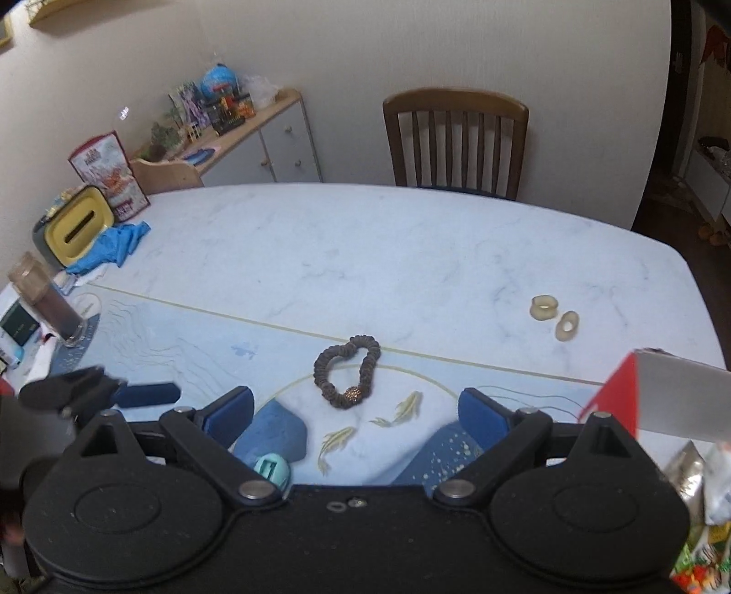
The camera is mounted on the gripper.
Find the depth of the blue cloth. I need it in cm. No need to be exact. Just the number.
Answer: 56
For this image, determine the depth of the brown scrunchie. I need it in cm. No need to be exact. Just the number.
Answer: 31
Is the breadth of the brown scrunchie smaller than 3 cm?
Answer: no
